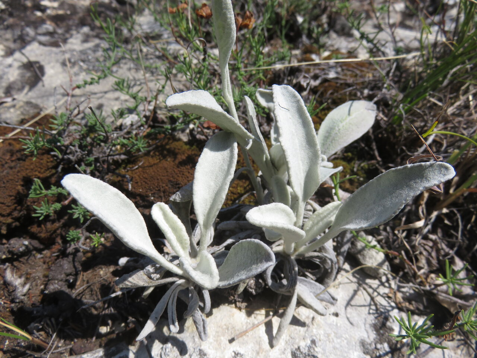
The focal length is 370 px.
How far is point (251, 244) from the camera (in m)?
0.10
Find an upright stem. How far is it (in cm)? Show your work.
Location: (253, 176)
Edge pixels: (241, 145), (262, 203)
Span in pixels = √((262 - 241)² + (203 - 145)²) = 62 px
True span ≈ 2.2 cm
Depth = focal length · true span / span in pixels = 370 · 2.2 / 62 = 13.1 cm
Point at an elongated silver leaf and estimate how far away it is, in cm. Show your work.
Location: (384, 197)
Edge pixels: (299, 250), (447, 163)
Span in pixels = √((447 - 299)² + (250 - 163)²) = 172 px
True span ≈ 4.8 cm
Depth = focal length · true span / span in pixels = 370 · 4.8 / 172 = 10.3 cm
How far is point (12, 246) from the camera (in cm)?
14.0
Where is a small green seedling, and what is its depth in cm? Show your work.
Location: (419, 333)
Edge pixels: (389, 334), (452, 332)
Span in pixels = √((452 - 389)² + (334 - 332)²) = 63 px
True span ≈ 1.9 cm
Depth = focal length · true span / span in pixels = 370 · 1.9 / 63 = 11.2 cm
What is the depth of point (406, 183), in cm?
9.9
